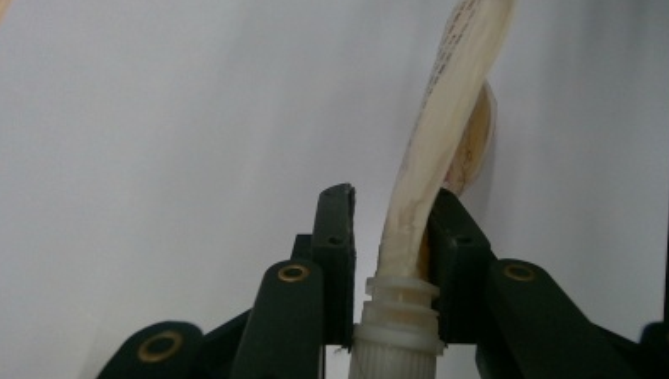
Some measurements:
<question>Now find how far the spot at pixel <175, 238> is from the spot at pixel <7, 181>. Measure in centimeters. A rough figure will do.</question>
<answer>15 centimeters</answer>
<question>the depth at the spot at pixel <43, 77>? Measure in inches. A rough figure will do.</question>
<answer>11 inches</answer>
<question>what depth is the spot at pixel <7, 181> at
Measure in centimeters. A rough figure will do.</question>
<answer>27 centimeters</answer>
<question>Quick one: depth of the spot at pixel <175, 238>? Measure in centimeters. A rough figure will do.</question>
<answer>23 centimeters</answer>
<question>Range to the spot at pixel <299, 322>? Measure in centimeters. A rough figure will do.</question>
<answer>6 centimeters</answer>
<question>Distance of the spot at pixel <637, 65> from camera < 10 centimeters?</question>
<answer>nope</answer>
